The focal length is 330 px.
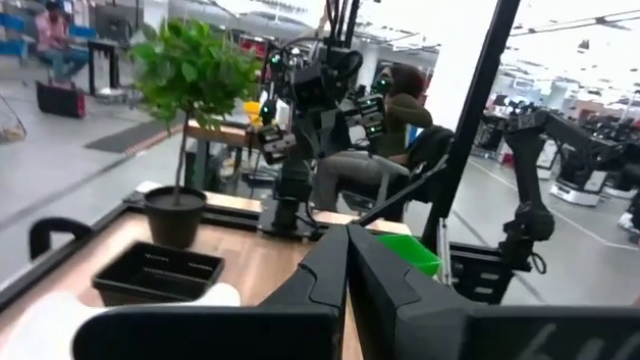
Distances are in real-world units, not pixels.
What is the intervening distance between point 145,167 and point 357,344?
11.186ft

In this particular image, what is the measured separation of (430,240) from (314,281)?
2.601 ft

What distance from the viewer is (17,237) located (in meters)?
1.985

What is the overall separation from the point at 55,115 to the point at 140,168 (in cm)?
225.8

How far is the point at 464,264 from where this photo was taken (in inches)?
32.78

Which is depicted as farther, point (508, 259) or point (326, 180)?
point (326, 180)

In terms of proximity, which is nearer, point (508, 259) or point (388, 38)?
point (508, 259)

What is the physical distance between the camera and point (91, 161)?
3.250m

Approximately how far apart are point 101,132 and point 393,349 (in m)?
4.987

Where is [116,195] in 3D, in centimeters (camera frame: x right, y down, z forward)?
(-167.2, 12.5, 269.6)

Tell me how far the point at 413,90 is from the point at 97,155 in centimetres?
322.4

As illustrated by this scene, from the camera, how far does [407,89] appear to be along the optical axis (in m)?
2.004

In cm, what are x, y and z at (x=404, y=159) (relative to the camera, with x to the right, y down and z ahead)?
(56.3, -13.7, 221.4)

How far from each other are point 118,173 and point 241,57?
10.158ft

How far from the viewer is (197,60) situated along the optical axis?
508 millimetres

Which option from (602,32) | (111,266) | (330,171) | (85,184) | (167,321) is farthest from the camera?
(602,32)

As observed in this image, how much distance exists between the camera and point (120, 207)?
2.460 feet

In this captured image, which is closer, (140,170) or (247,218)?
(247,218)

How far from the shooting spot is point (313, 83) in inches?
18.08

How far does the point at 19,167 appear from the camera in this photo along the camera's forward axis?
2.851 m

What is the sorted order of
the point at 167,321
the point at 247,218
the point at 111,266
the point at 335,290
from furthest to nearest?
the point at 247,218 > the point at 111,266 > the point at 335,290 > the point at 167,321

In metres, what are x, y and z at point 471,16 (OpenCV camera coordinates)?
(1.865, -2.011, 4.047)

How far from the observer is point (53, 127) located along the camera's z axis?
398.7 cm
